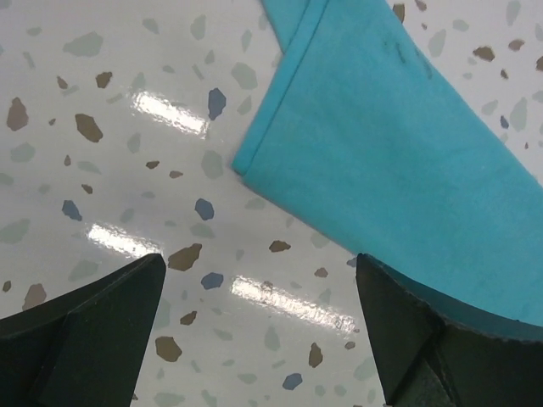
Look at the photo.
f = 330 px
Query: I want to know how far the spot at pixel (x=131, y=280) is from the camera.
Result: 11.5 cm
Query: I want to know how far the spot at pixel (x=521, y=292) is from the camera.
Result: 27.3 cm
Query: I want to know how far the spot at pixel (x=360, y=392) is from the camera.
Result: 25.9 cm
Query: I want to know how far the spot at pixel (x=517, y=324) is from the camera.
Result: 7.3 cm
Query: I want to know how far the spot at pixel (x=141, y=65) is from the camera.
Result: 21.8 cm
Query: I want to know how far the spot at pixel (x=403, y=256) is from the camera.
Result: 25.7 cm
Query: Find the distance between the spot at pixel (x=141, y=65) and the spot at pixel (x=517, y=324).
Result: 23.7 cm
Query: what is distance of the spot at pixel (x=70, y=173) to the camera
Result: 21.5 cm
